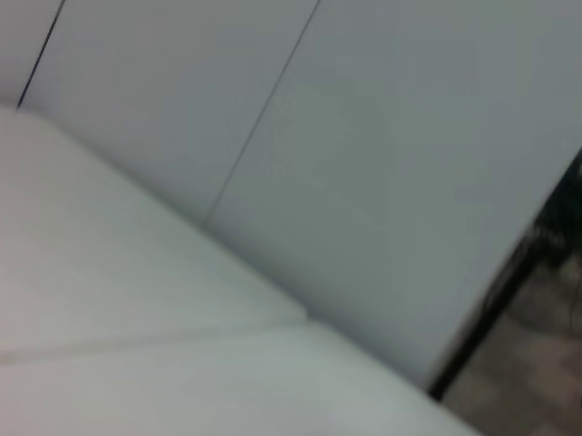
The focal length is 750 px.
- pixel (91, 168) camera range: 107 centimeters
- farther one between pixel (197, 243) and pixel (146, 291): pixel (197, 243)
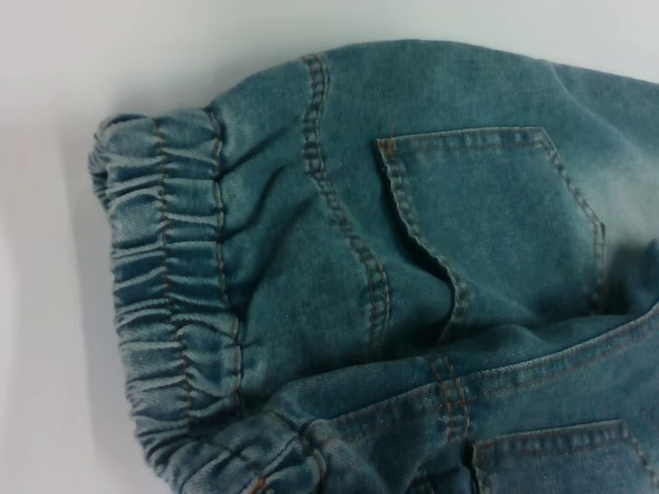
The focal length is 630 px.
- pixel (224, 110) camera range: 22 centimeters
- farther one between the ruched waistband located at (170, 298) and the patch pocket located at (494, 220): the patch pocket
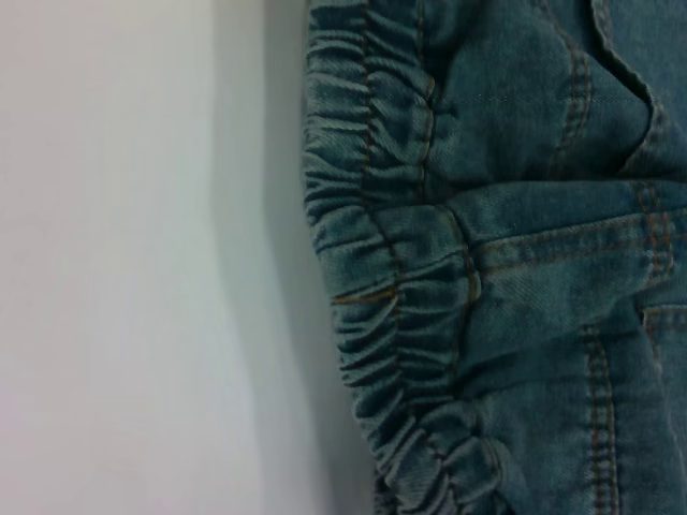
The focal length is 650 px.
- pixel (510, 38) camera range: 21 centimeters
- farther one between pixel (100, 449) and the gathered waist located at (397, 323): the gathered waist located at (397, 323)
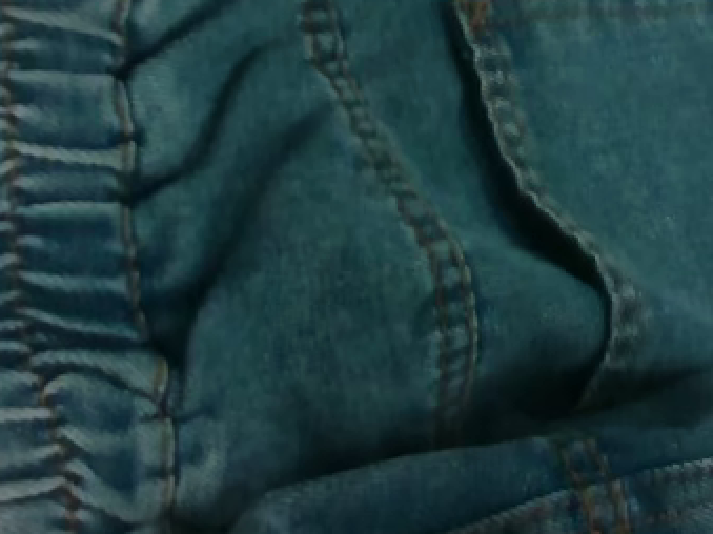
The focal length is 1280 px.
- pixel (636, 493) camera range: 24 centimeters
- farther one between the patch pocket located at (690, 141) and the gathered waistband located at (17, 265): the patch pocket
